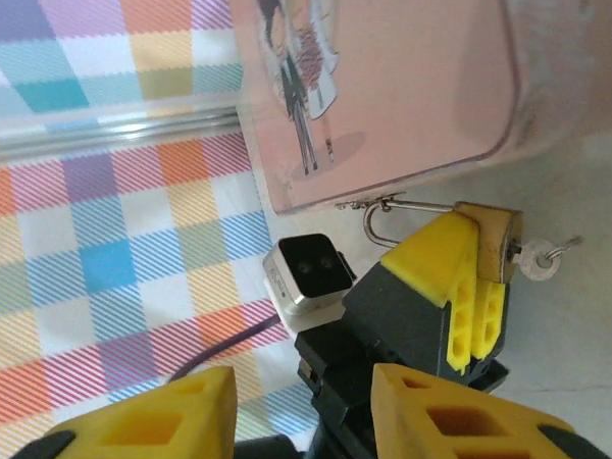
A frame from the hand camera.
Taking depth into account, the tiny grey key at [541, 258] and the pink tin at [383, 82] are 10 cm apart.
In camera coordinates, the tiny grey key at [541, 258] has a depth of 17 cm.
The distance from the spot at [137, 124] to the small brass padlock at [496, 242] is 76 cm.
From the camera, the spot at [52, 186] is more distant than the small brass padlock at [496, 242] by 57 cm.
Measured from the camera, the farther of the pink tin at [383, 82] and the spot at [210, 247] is the spot at [210, 247].
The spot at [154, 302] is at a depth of 73 cm.
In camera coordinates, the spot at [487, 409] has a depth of 7 cm.
